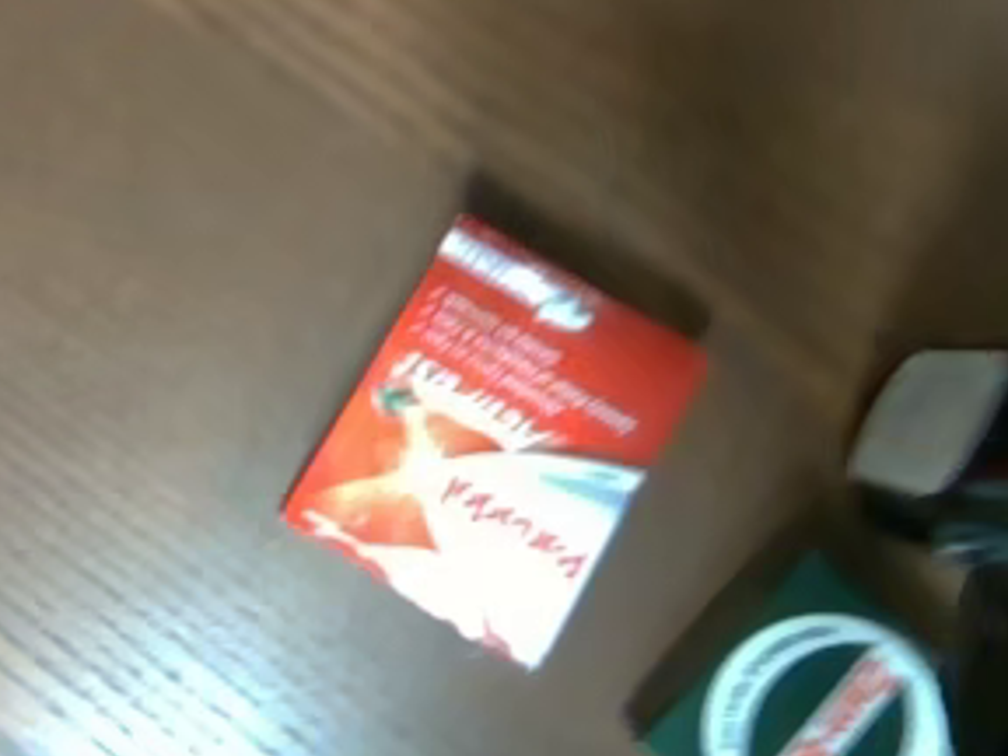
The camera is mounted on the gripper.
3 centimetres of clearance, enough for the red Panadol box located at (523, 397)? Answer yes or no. no
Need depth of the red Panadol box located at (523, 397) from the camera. Depth: 27.3 centimetres.
